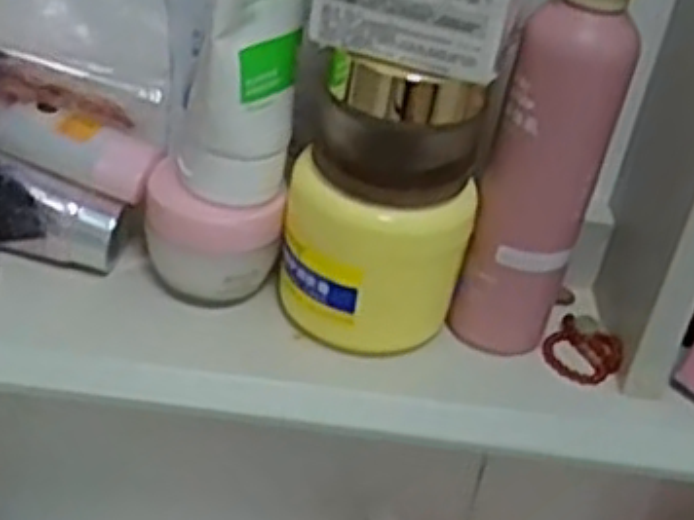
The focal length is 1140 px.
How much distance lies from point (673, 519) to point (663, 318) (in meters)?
0.243

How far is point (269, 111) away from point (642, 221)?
181 mm

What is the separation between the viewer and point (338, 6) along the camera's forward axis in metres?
0.433

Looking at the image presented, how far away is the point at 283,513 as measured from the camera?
2.402 feet

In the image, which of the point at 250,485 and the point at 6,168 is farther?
the point at 250,485

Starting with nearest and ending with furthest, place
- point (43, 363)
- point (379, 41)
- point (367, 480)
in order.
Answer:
point (379, 41) < point (43, 363) < point (367, 480)

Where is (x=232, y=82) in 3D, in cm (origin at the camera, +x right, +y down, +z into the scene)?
(-4.5, -7.1, 45.4)

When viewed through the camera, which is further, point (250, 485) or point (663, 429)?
point (250, 485)

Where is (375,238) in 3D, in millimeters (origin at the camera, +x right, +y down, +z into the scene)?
(11, -9, 468)

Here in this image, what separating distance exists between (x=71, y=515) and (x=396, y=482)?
0.218 m

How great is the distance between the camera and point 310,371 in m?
0.508

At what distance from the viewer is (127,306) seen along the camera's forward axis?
528mm

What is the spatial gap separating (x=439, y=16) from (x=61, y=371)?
0.732 feet

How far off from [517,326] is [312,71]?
14.8 cm

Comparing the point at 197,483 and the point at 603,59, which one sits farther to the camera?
the point at 197,483

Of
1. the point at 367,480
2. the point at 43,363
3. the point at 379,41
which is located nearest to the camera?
the point at 379,41

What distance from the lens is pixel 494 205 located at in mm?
497

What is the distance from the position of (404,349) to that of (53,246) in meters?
0.169

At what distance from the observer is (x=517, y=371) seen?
522 mm

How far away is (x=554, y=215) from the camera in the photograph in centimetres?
48.8

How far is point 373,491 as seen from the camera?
28.01 inches

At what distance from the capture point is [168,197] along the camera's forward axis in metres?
0.498

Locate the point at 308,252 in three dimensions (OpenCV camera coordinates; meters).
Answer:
(-0.016, -0.003, 0.487)
